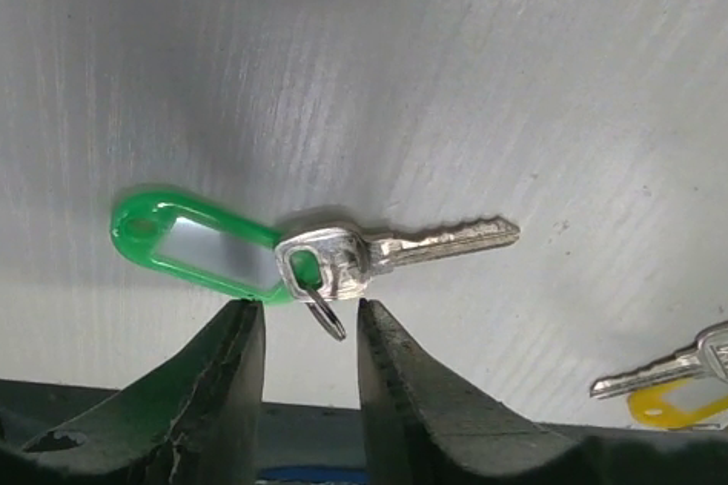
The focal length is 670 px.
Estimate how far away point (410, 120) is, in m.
0.12
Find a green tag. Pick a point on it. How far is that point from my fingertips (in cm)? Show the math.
Where the fingertips would meet: pixel (307, 310), depth ≈ 14.9 cm
Green tag: pixel (177, 235), depth ≈ 14.2 cm
Forward = object depth - fingertip depth = 14.2 - 14.9 = -0.7 cm
Right of the fingertips ≈ -2.8 cm
Down from the fingertips ≈ -1.7 cm
Distance = √(forward² + right² + down²) = √((-0.7)² + (-2.8)² + (-1.7)²) = 3.3 cm
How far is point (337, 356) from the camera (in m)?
0.19
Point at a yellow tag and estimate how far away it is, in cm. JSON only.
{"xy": [673, 404], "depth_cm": 19.9}
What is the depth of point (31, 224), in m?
0.14
